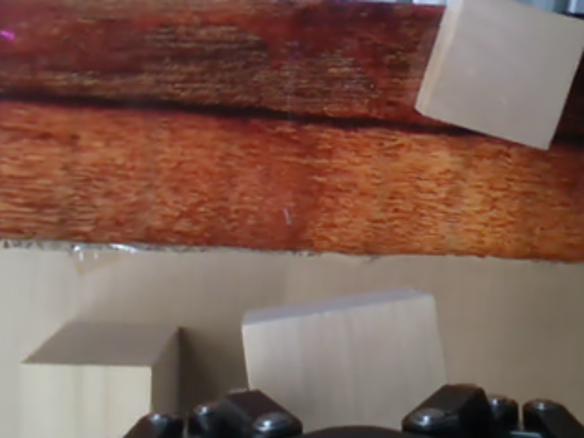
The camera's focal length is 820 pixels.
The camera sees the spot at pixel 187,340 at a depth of 17.4 inches.
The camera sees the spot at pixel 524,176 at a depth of 16.6 inches.
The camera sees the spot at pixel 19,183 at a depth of 17.2 inches.
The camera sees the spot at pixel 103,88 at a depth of 16.8 inches.
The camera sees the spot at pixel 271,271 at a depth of 17.1 inches.
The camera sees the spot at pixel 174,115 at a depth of 16.8 inches.
